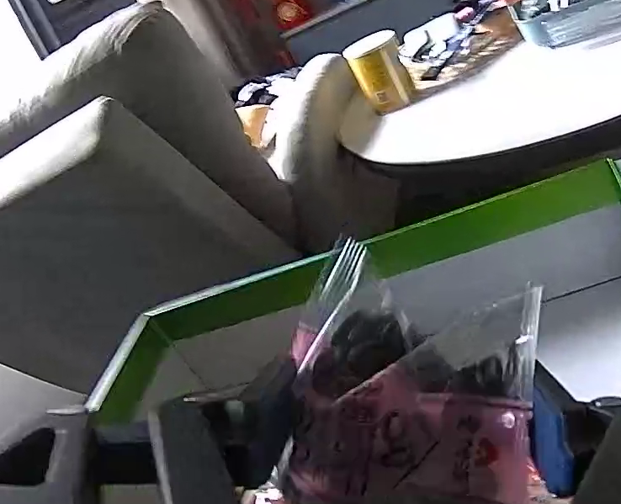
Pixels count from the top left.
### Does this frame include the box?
yep

